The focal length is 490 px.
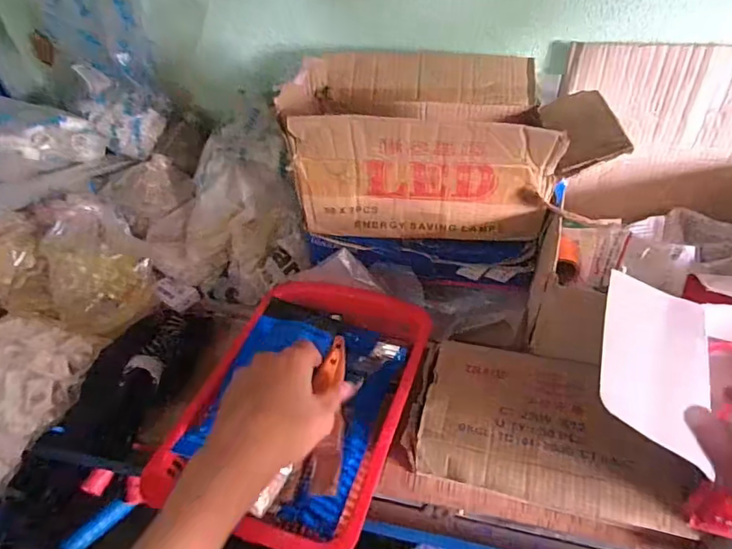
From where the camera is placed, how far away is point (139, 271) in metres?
0.625

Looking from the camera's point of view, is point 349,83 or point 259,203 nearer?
point 349,83

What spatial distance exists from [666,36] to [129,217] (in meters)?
0.706

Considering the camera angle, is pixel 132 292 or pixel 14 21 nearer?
pixel 132 292

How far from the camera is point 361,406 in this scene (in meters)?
0.527

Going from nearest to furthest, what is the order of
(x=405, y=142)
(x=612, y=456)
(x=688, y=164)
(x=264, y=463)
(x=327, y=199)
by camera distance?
(x=264, y=463) < (x=612, y=456) < (x=405, y=142) < (x=327, y=199) < (x=688, y=164)

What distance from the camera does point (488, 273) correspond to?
0.590m

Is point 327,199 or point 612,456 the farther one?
point 327,199

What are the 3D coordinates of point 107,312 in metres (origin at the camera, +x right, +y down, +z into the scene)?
(-0.318, 0.047, 0.627)

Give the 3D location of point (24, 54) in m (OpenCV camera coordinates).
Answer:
(-0.537, -0.348, 0.802)

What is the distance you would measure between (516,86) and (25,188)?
64.1 cm

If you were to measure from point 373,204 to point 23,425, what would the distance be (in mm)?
433

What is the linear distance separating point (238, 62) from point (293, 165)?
1.048ft

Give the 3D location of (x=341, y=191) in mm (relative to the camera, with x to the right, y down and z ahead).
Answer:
(-27, -91, 546)

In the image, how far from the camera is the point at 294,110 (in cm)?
48.9

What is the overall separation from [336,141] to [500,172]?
0.563 ft

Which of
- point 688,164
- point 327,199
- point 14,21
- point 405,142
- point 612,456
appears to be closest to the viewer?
point 612,456

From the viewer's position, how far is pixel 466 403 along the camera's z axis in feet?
1.556

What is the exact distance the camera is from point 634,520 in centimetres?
38.8

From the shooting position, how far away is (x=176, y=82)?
2.406 feet

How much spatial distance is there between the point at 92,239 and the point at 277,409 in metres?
0.361

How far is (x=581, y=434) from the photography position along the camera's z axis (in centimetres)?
43.5

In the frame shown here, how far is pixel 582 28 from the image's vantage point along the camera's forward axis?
1.832 ft
